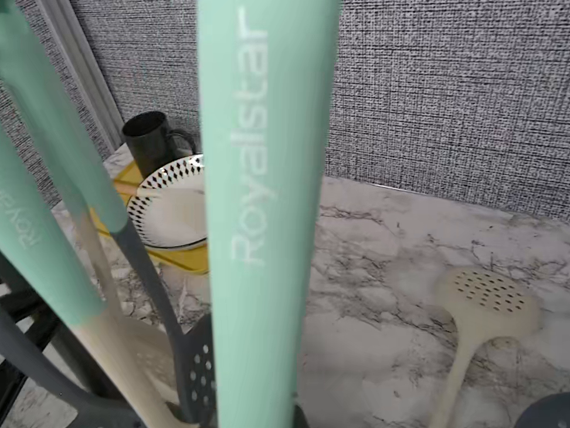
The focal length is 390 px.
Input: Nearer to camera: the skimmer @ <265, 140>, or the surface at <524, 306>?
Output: The skimmer @ <265, 140>
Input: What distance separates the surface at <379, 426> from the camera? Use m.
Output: 0.40 metres
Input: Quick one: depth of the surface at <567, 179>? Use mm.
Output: 516 millimetres
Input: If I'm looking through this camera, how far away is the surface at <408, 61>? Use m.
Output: 0.52 metres
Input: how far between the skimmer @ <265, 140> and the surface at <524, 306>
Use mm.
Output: 494 millimetres
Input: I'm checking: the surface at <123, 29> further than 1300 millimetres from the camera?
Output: No
